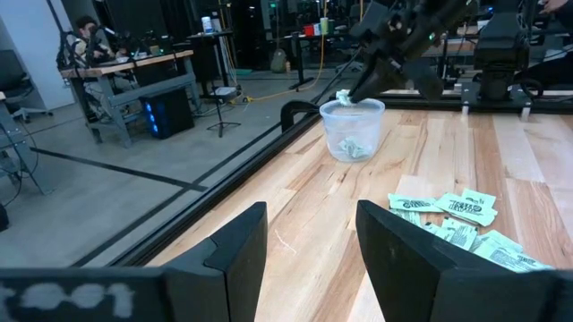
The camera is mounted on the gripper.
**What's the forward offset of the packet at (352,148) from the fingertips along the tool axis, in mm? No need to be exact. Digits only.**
355

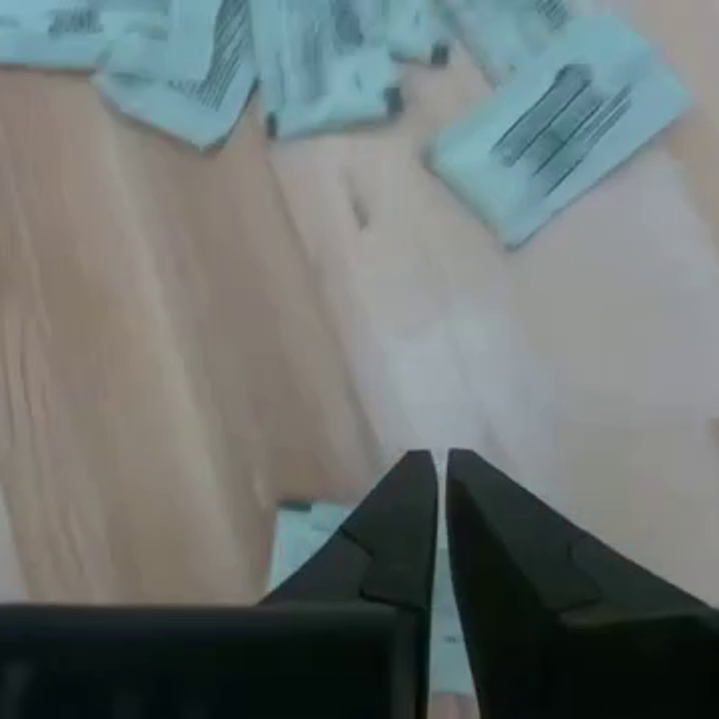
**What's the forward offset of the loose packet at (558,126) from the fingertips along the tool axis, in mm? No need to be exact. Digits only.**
80

